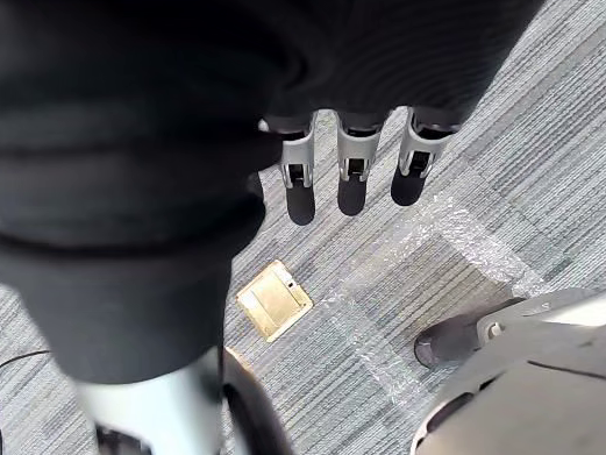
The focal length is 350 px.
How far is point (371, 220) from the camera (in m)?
0.593
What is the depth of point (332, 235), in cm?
60.3
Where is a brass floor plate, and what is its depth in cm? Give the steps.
Pixel: (275, 300)
Edge pixels: (254, 278), (292, 325)
Span in the image = √((292 − 254)² + (325 − 278)²) = 60 px
Real span ≈ 10.6 cm
Depth = focal length × real span / span in the image = 350 × 10.6 / 60 = 61.8 cm
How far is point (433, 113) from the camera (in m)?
0.111
